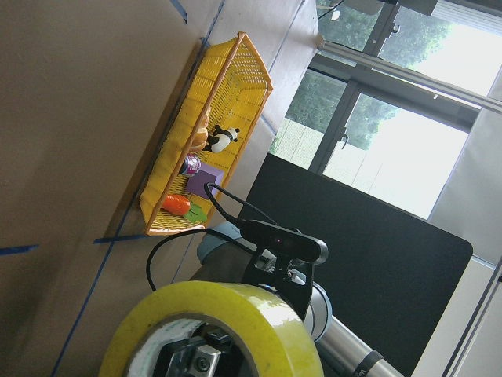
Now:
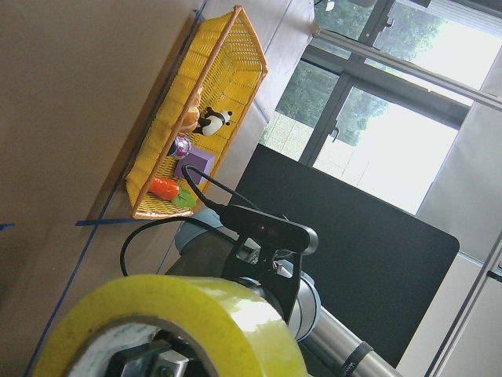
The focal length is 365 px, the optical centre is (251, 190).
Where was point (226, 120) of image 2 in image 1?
[234, 137]
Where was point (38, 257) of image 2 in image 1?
[60, 274]
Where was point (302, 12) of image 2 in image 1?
[306, 28]
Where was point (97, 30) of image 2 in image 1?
[111, 65]
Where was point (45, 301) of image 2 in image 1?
[66, 315]
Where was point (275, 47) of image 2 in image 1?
[280, 63]
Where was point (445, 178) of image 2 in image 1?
[457, 182]
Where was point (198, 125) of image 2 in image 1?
[207, 143]
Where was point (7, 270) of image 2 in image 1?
[32, 287]
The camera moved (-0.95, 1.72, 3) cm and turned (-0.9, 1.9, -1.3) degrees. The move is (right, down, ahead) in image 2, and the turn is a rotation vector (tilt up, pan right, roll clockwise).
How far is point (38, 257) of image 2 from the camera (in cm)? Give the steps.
Same point in image 1: (60, 274)
Lens distortion: small
Without the rotation = (60, 274) rotated by (0.9, -1.9, 1.3) degrees = (43, 265)
Disparity in y = 265 - 257 = 8 px, too small to triangulate
Estimated depth ≈ 53.1 cm
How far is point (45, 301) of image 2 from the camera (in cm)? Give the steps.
Same point in image 1: (66, 315)
Lens distortion: small
Without the rotation = (66, 315) rotated by (0.9, -1.9, 1.3) degrees = (49, 306)
Disparity in y = 306 - 301 = 5 px, too small to triangulate
Estimated depth ≈ 59.6 cm
